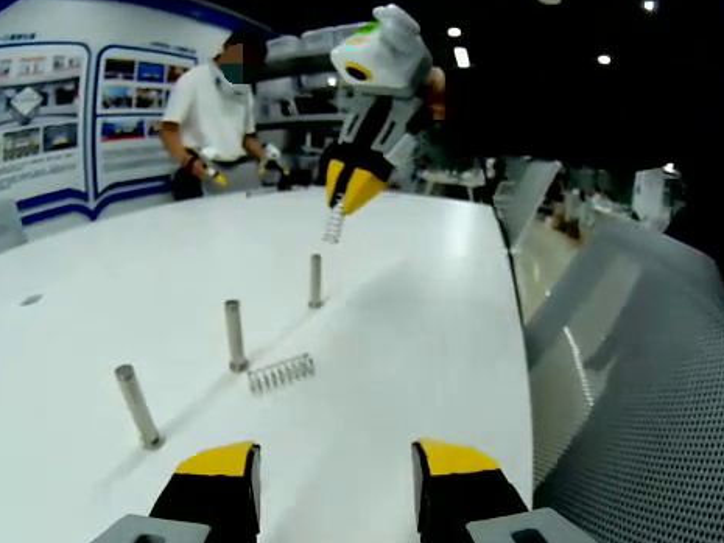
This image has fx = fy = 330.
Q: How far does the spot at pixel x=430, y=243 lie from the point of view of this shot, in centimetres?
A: 68.6 centimetres.
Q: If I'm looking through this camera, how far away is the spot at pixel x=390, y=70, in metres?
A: 0.242 metres.
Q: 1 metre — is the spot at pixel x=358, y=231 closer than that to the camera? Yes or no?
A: Yes.
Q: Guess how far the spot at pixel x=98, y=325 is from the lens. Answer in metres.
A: 0.269 metres.
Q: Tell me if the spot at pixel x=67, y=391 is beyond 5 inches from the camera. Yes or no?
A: Yes.
